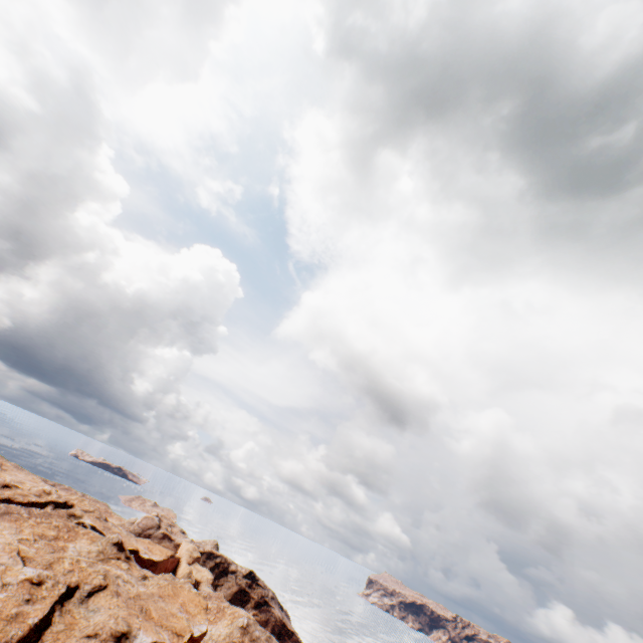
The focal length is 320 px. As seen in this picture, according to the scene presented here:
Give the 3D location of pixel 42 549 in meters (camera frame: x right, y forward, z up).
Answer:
(-38.48, 44.38, -31.41)

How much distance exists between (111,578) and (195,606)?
13.2 meters

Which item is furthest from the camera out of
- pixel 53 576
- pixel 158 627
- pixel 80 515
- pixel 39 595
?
pixel 80 515

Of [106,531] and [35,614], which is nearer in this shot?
[35,614]

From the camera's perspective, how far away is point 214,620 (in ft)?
191

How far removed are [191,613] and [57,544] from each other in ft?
74.9

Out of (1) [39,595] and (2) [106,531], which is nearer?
(1) [39,595]

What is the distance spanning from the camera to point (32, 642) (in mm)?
28406

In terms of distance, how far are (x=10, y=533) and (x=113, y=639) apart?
26.0 metres

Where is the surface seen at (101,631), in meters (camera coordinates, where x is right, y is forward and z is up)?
(-20.79, 30.45, -29.36)

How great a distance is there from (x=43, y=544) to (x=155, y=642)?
86.7 feet

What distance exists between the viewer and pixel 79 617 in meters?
33.5

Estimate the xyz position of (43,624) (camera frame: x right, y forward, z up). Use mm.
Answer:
(-26003, 30094, -28354)

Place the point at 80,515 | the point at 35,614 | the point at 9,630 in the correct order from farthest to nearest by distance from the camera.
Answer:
the point at 80,515 > the point at 35,614 > the point at 9,630

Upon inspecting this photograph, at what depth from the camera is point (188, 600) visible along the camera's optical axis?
151 ft

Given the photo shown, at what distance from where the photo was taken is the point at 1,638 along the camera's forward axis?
26.3m

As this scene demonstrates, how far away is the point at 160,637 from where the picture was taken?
1339 inches

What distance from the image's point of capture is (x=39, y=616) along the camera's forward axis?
98.0 ft

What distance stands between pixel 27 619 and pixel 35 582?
189 inches

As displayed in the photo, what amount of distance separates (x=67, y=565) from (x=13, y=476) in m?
46.0

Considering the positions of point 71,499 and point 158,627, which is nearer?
point 158,627

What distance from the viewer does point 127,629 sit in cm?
3198

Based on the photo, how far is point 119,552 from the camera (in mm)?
53125
